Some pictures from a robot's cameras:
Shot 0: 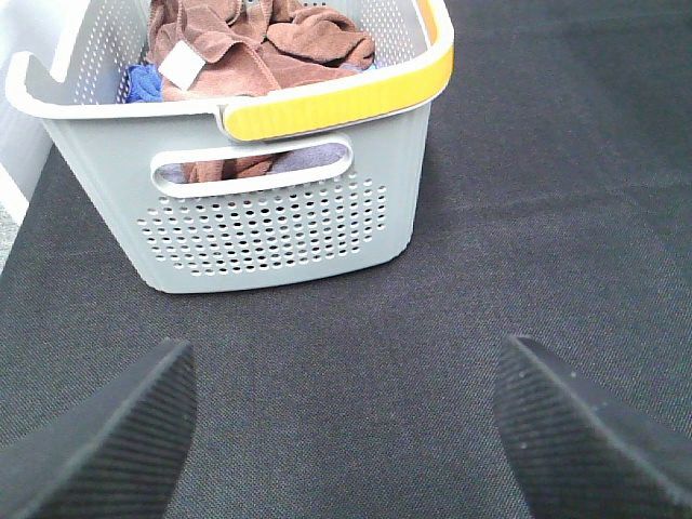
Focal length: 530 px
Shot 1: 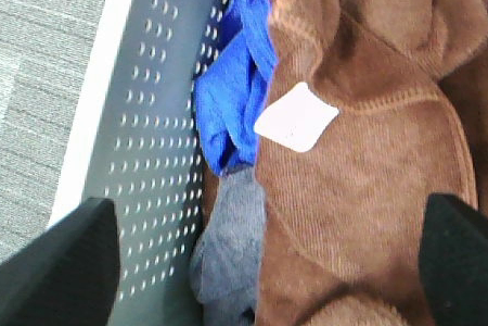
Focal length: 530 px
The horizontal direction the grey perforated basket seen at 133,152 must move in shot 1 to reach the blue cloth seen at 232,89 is right.
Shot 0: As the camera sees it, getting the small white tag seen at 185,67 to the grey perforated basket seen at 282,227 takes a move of 3.4 inches right, 5.2 inches down and 2.5 inches back.
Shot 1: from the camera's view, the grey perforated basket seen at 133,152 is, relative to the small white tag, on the left.
